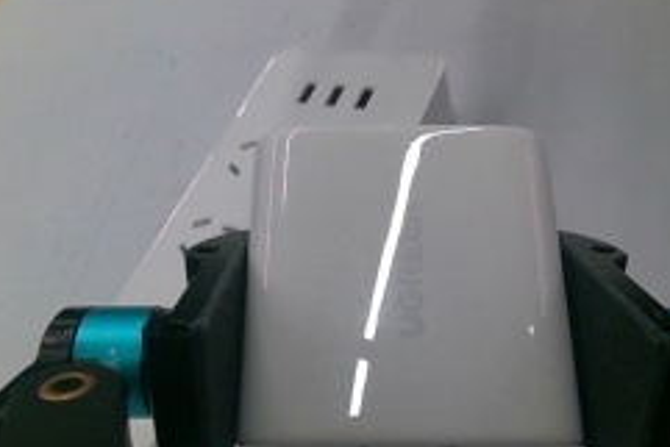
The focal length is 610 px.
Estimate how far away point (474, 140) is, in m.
0.114
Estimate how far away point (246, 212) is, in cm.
23.9
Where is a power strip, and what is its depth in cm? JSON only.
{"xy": [337, 87], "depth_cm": 26.6}
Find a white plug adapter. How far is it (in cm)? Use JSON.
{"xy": [407, 353], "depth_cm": 9.3}
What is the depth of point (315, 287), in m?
0.097
